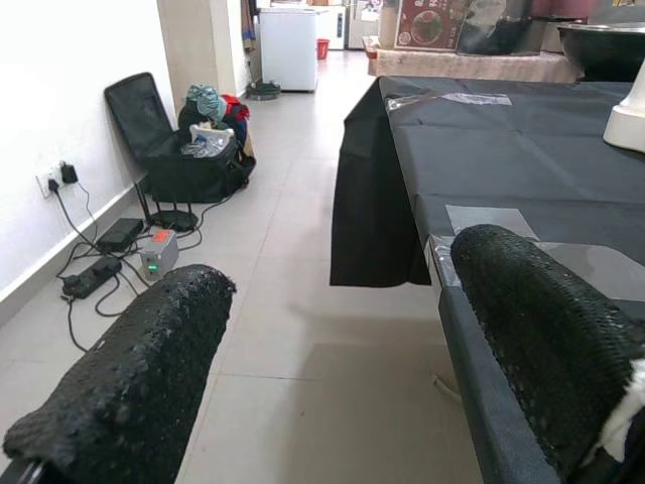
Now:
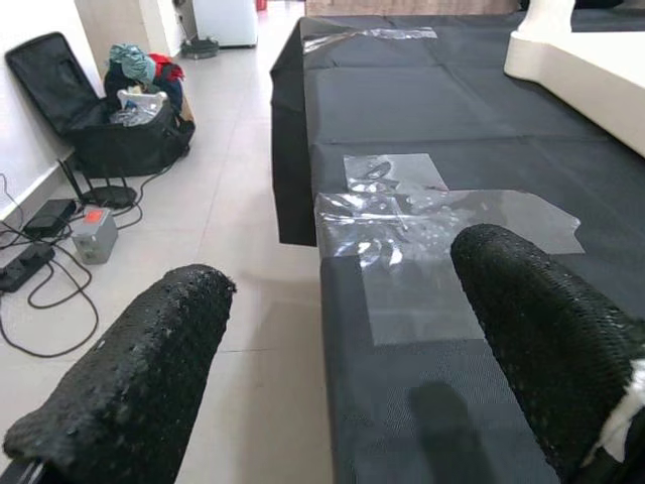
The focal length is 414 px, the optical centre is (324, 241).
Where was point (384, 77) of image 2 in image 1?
[467, 138]
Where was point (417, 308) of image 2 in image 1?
hidden
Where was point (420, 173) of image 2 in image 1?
[513, 225]
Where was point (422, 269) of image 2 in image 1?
hidden
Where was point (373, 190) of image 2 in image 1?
hidden
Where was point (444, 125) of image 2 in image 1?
[529, 185]
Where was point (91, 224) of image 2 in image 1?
[158, 243]
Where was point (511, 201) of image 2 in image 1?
[598, 255]
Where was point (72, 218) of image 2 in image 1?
[139, 236]
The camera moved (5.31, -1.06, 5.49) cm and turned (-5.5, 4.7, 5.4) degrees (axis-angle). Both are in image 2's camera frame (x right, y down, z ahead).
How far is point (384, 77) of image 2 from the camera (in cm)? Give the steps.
Match in image 1: (467, 138)
Lens distortion: small
Corrected for the turn = (467, 138) rotated by (5.5, -4.7, -5.4) degrees = (422, 86)
Parallax in x = 422 − 384 = 38 px
Pixels from centre = 422 − 324 = 98 px
Depth = (focal length × move right − pixels from centre × move ahead) ÷ parallax = (414 × 5.31 − 98 × 5.49) ÷ 38 = (2198.34 − 538.02) ÷ 38 = 1660.32 ÷ 38 = 43.7 cm
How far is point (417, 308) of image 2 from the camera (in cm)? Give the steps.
Match in image 1: hidden, so can't triangulate
Depth ≈ 16.7 cm
